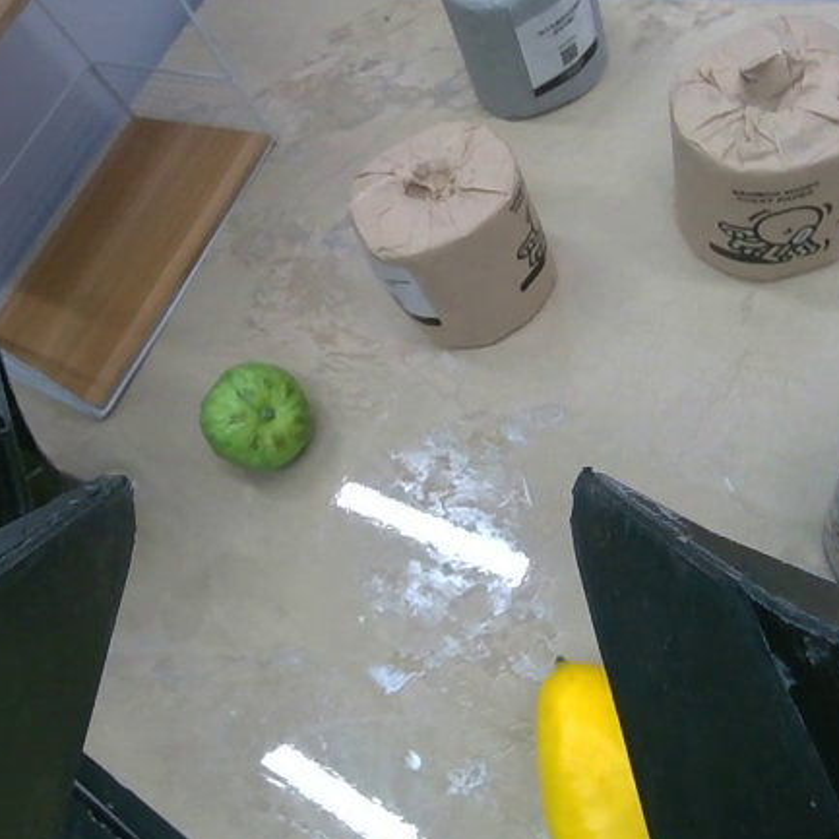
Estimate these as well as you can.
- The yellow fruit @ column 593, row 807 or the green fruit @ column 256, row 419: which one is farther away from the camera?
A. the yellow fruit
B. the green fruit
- B
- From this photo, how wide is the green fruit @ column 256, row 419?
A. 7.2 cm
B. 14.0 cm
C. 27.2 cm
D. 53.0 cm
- A
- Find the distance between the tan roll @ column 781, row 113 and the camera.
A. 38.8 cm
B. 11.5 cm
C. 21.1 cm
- A
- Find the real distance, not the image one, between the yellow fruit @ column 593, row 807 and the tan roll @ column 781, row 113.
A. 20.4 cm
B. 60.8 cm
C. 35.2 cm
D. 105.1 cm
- C
